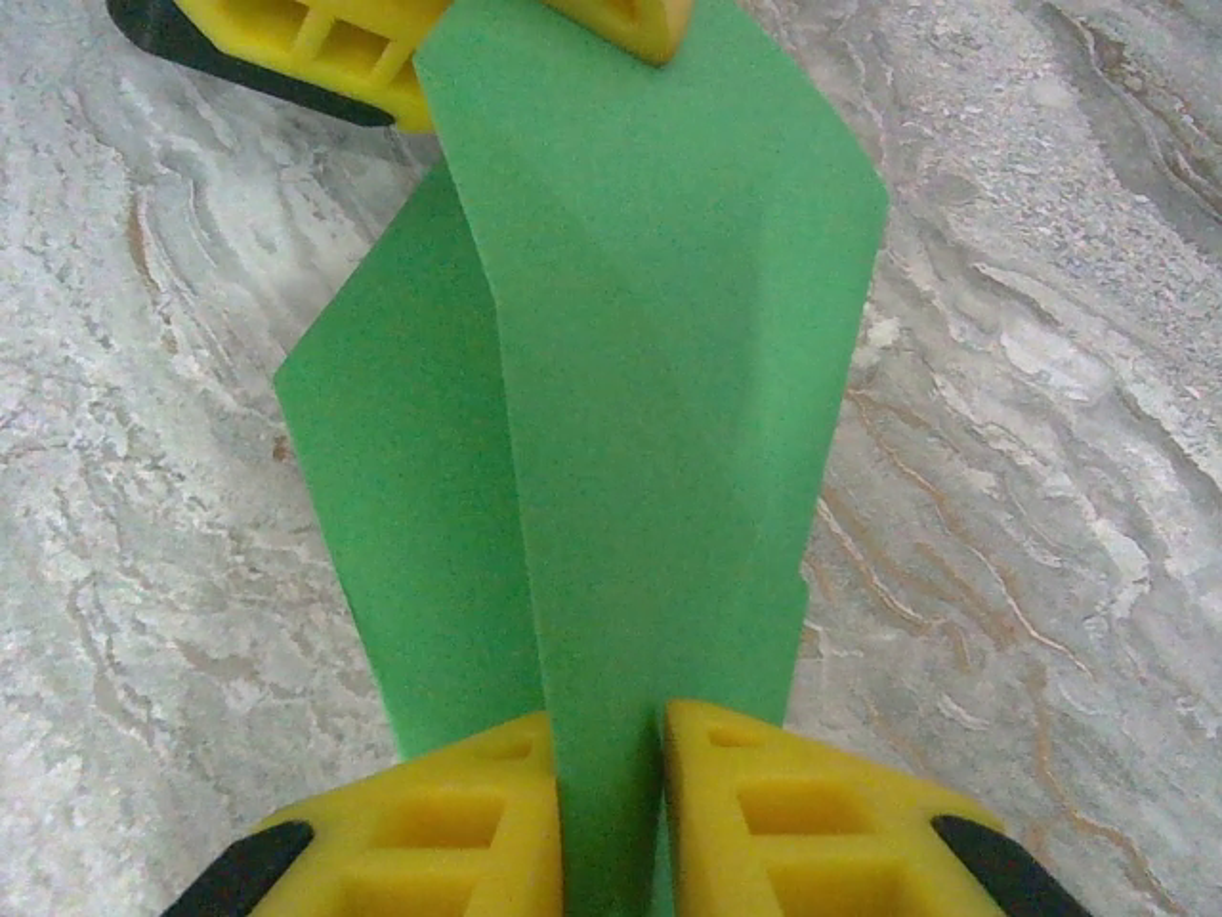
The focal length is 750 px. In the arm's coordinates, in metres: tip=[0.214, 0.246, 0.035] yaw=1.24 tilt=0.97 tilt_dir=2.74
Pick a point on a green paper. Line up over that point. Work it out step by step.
Green paper: pixel (676, 220)
Spot straight below the gripper: (621, 741)
Error right in the picture ~ 0.007 m
Error up in the picture ~ 0.068 m
Picture right, in the arm's axes = (cos(yaw), sin(yaw)) = (cos(1.24), sin(1.24)) = (0.325, 0.946)
Picture up, in the arm's axes = (-sin(yaw), cos(yaw)) = (-0.946, 0.325)
Move = error right * picture right + error up * picture up = 0.007 * (0.325, 0.946) + 0.068 * (-0.946, 0.325) = (-0.062, 0.029) m
New position = tip + move = (0.214, 0.246) + (-0.062, 0.029) = (0.152, 0.275) m
Length of the move = sqrt((-0.062)**2 + 0.029**2) = 0.068 m
Lined up before moving (within 0.02 m)? 0.068 >= 0.02, so no
